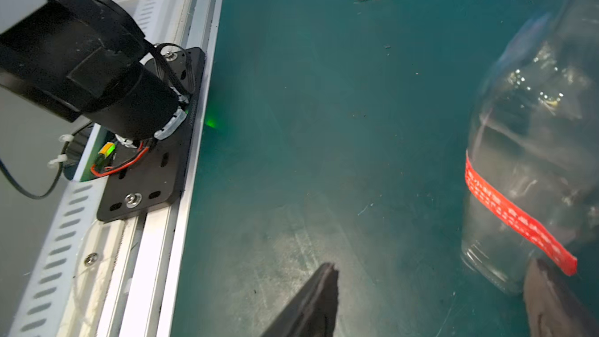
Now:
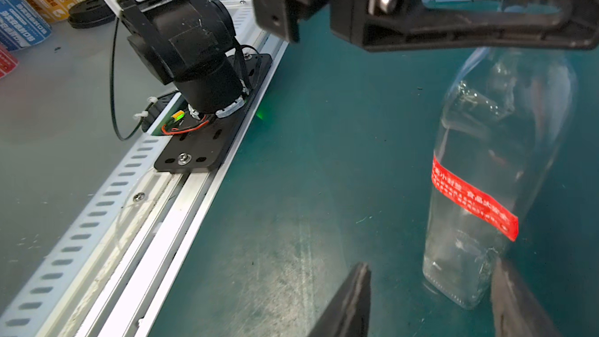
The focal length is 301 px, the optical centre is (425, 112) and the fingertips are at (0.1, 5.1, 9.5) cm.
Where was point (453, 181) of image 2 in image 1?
[490, 192]
